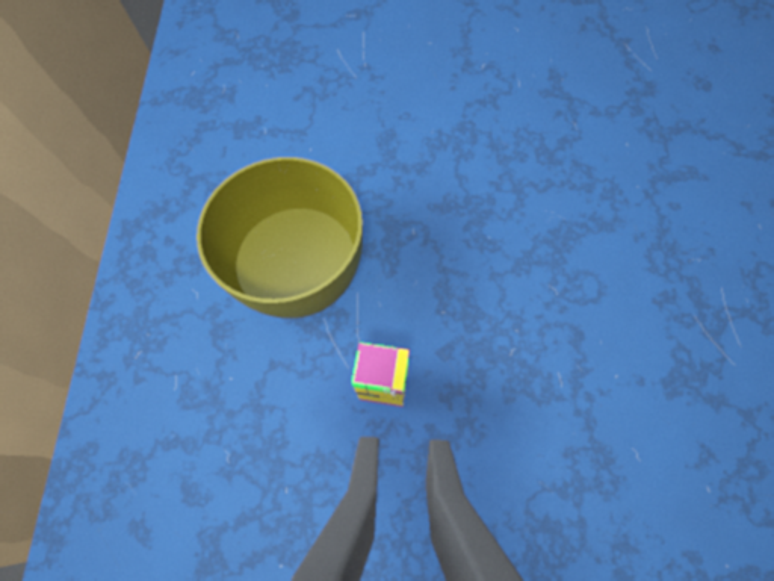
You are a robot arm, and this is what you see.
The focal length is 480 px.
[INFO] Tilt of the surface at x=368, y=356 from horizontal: 0°
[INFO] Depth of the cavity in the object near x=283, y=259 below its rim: 5.9 centimeters
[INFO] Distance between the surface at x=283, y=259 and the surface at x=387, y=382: 16.1 centimeters
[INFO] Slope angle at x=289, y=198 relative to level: 76°
